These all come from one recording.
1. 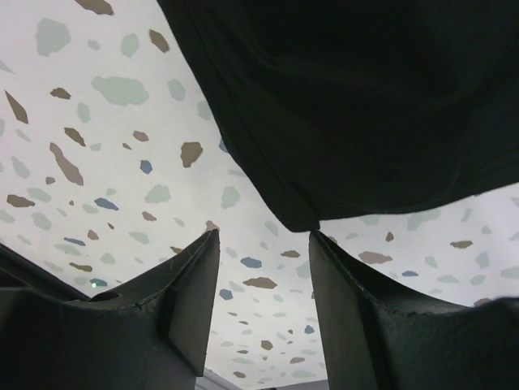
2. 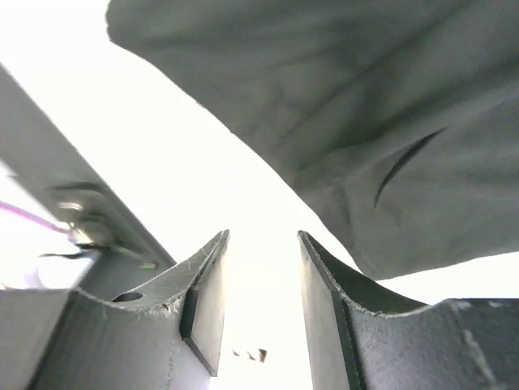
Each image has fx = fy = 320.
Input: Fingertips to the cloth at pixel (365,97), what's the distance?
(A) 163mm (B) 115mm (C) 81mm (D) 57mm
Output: (C) 81mm
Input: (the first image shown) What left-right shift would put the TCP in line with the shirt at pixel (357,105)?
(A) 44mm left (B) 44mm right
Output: (B) 44mm right
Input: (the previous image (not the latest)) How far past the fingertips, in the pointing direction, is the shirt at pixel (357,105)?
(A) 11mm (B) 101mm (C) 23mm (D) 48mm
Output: (D) 48mm
